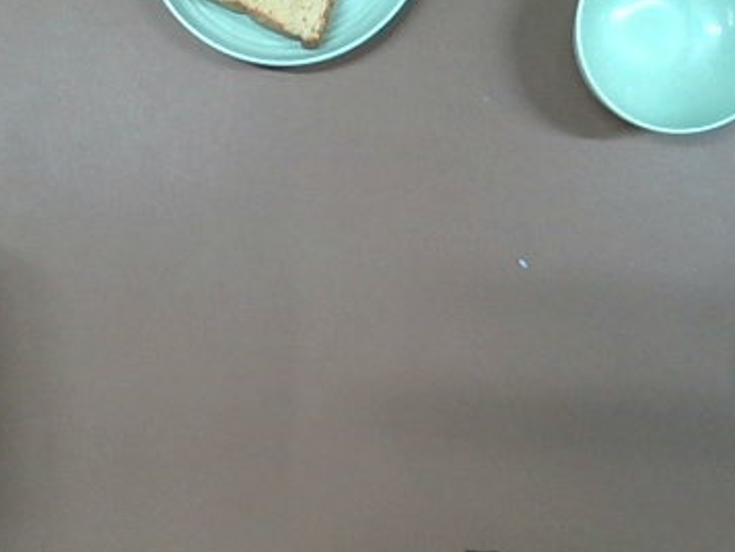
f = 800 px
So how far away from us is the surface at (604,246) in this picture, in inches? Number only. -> 23.0
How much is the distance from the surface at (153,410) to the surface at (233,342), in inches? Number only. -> 3.2
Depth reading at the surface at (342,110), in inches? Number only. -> 22.3
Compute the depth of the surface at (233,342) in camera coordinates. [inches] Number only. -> 22.8
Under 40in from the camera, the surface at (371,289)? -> yes
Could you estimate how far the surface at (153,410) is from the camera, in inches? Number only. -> 22.9
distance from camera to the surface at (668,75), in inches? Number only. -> 22.1
